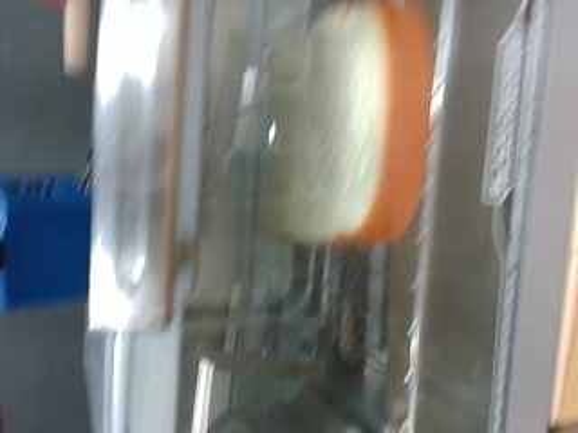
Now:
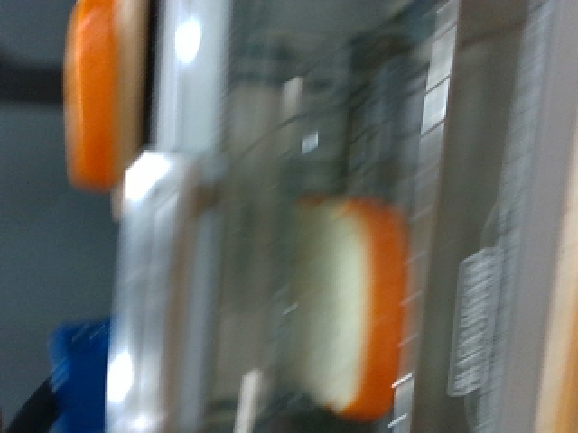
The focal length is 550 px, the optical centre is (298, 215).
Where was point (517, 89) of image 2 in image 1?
out of view
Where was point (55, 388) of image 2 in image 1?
out of view
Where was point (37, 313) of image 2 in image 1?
out of view
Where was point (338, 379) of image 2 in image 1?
[350, 196]
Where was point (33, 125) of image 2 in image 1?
out of view
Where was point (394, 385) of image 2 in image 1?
[420, 190]
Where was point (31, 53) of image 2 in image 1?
out of view
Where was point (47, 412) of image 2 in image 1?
out of view
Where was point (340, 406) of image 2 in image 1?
[354, 226]
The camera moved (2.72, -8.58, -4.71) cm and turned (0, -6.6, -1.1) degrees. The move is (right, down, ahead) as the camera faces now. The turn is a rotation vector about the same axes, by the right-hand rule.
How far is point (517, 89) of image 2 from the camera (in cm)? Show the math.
Same point in image 1: out of view, so can't triangulate
Depth by eye ~ 23.8 cm
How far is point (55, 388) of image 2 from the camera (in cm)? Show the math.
Same point in image 1: out of view, so can't triangulate
Depth by eye ~ 29.7 cm
